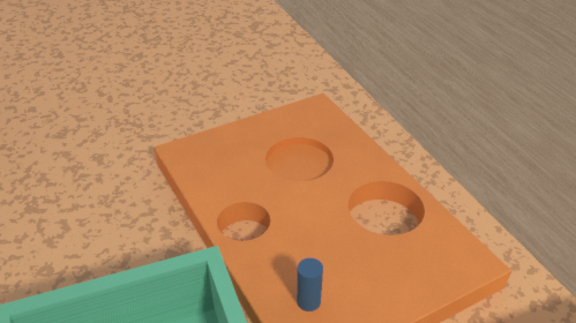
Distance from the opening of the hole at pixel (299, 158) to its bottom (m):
0.005
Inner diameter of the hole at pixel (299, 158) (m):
0.035
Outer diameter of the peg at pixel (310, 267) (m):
0.010
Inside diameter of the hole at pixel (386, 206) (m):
0.036
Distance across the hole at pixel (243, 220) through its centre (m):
0.025
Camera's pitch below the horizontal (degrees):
40
